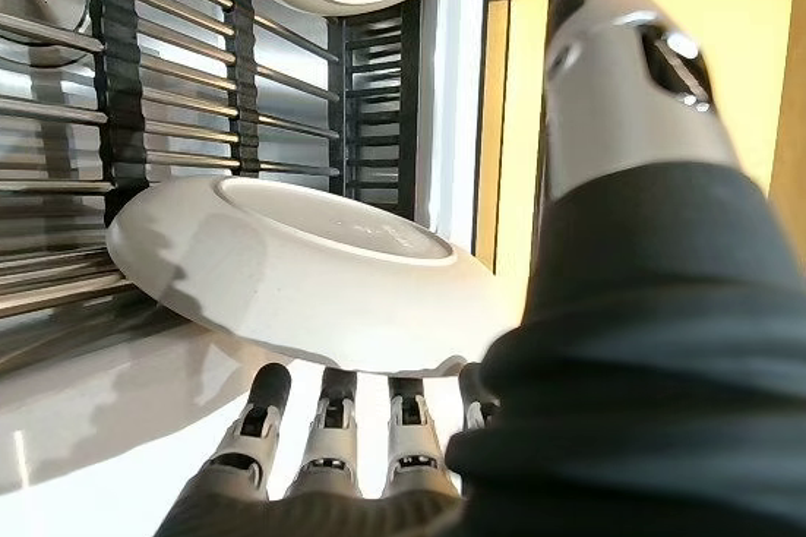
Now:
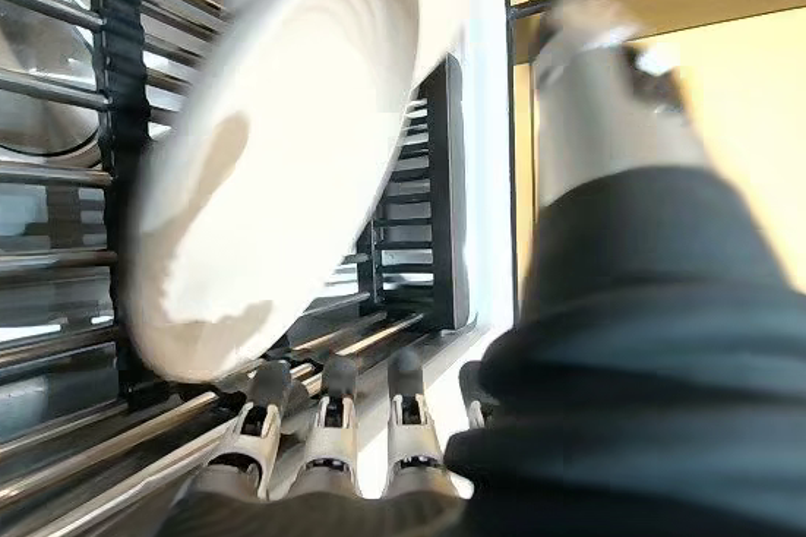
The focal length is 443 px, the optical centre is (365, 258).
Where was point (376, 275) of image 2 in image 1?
[346, 190]
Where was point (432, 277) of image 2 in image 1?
[396, 195]
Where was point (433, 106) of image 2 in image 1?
[408, 24]
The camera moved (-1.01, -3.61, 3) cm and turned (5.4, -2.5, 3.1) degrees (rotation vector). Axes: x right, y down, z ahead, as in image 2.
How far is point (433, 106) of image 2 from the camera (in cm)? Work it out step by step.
Same point in image 1: (408, 24)
Lens distortion: small
With the camera's turn undone = (408, 24) rotated by (-5.4, 2.5, -3.1) degrees = (414, 72)
Parallax in y = 72 − 106 = -34 px
Pixels from centre = 72 − 258 = -186 px
Depth = (focal length × move down − pixels from centre × move ahead) / parallax = (443 × (-3.61) − (-186) × 3) / (-34) = (-1599.23 − (-558)) / (-34) = -1041.23 / (-34) = 30.6 cm
